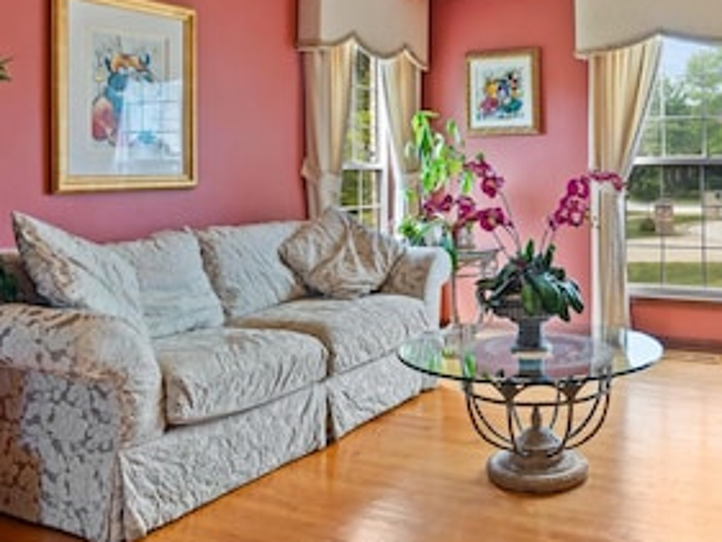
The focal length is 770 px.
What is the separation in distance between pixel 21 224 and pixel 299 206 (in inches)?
82.5

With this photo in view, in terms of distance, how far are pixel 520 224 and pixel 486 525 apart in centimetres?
302

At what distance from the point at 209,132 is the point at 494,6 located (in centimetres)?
236

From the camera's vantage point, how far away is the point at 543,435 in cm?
318

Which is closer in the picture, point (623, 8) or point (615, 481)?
point (615, 481)

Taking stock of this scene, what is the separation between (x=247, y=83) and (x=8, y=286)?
205 centimetres

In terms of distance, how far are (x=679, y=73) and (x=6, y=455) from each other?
425cm

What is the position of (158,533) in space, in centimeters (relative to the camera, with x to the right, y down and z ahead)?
(-66, 88, 297)

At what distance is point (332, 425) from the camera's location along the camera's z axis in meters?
3.72

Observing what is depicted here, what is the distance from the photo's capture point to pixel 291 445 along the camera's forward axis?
351cm

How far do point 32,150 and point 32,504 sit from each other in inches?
59.1

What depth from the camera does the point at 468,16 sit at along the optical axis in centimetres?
558

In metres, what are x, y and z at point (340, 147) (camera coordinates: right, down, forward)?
(-0.11, -0.81, 5.07)

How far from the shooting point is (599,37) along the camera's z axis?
15.9 ft

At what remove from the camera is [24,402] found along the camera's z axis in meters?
3.05

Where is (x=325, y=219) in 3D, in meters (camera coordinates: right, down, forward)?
(-0.18, -0.31, 4.61)

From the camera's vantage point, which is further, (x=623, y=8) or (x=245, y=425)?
(x=623, y=8)

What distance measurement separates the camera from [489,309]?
3.08m

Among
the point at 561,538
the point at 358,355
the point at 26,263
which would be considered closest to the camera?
the point at 561,538

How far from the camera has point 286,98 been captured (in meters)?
4.92

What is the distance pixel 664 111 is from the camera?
4933 mm

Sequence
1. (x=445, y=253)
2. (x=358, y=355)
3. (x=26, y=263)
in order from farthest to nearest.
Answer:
(x=445, y=253), (x=358, y=355), (x=26, y=263)

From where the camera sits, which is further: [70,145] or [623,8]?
[623,8]
